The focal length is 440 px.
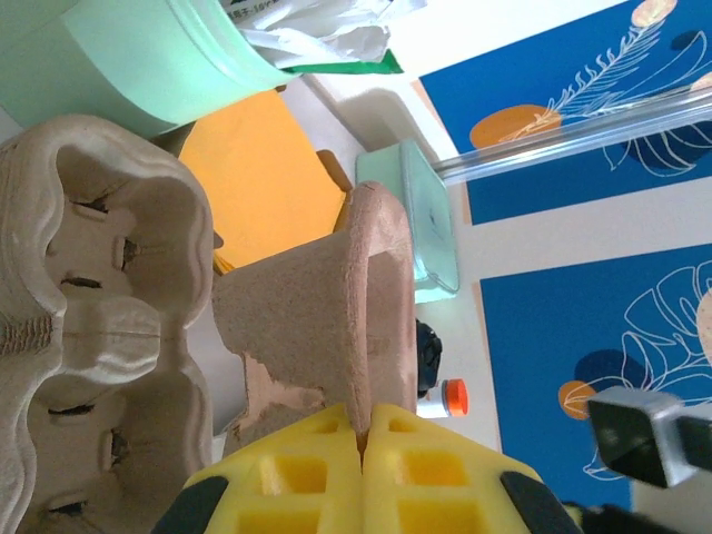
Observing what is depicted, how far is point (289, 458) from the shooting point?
0.071 metres

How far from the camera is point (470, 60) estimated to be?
0.630 metres

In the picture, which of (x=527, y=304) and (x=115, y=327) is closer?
(x=115, y=327)

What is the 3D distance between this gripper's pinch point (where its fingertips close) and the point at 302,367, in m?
0.021

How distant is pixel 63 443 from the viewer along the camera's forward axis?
0.684 feet

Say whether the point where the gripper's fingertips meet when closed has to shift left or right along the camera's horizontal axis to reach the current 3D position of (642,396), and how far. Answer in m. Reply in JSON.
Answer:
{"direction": "right", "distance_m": 0.145}

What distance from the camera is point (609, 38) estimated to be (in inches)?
23.65

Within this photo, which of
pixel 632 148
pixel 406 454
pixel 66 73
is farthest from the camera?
pixel 632 148

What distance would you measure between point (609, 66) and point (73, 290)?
75.0 centimetres

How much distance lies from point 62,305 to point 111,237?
80 millimetres

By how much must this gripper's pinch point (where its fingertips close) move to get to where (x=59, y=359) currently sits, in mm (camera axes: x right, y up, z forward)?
(-123, -3, 84)

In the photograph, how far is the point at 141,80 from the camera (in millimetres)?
223

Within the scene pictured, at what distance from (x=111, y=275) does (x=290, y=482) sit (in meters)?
0.221

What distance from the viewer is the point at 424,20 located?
560 millimetres

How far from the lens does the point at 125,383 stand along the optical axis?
0.693ft

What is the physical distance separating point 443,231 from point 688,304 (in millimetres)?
402

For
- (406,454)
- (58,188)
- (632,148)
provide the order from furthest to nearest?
1. (632,148)
2. (58,188)
3. (406,454)

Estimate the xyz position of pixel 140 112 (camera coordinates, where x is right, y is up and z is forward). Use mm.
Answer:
(-122, 87, 245)

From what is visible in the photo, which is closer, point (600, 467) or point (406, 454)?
point (406, 454)

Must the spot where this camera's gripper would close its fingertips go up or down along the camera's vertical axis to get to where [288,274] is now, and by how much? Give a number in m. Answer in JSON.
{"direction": "up", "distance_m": 0.033}

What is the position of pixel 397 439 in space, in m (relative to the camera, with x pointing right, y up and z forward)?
(0.007, -0.030, 0.074)

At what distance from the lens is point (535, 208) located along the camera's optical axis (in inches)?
32.44

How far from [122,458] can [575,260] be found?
75.4 cm

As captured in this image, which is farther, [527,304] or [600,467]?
[527,304]

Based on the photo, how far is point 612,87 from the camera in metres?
0.700

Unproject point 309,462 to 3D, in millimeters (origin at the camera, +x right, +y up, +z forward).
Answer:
(-8, -32, 71)

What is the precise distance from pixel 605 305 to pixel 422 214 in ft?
1.164
